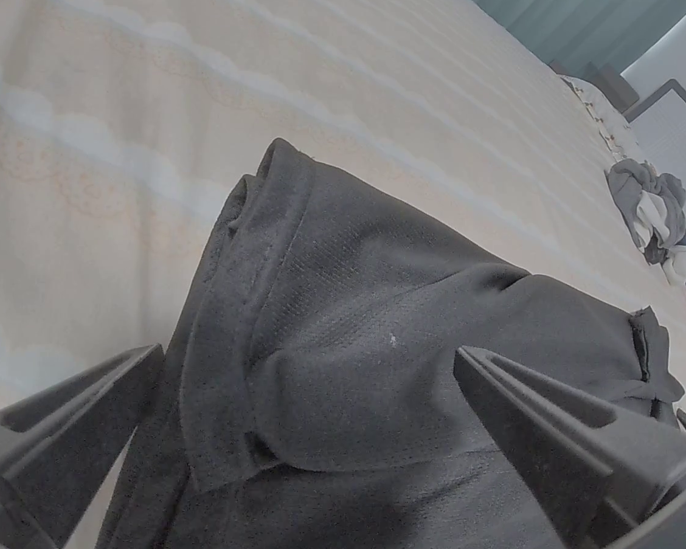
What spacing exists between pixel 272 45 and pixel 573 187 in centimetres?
41.9

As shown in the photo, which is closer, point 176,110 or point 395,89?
point 176,110

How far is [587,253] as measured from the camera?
30.0 centimetres

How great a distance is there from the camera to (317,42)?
18.0 centimetres

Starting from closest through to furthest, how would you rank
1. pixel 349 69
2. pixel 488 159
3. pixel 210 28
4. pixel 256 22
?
pixel 210 28 < pixel 256 22 < pixel 349 69 < pixel 488 159

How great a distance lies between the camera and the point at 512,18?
1.117 meters

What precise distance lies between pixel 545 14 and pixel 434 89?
162.2 cm

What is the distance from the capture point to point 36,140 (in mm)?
73

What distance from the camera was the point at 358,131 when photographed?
16.5 cm

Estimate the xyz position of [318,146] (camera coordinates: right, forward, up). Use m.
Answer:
(-0.011, 0.144, 0.061)

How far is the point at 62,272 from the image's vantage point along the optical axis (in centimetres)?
7.2

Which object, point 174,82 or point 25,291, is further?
point 174,82

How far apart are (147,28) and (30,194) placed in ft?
0.357

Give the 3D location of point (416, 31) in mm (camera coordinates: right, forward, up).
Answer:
(95, 296, 277)

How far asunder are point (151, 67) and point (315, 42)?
0.123 m

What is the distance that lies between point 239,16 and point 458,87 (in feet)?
0.763

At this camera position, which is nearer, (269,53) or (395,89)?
(269,53)

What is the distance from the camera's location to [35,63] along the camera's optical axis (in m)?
0.074

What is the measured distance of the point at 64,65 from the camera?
3.23 inches

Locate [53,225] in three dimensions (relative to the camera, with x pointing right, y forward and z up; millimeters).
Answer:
(-89, 73, 10)

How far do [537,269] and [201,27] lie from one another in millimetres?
275

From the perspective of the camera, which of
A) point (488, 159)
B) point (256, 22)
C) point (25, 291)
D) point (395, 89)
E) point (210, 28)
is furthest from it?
point (488, 159)

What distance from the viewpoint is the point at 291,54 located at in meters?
0.160
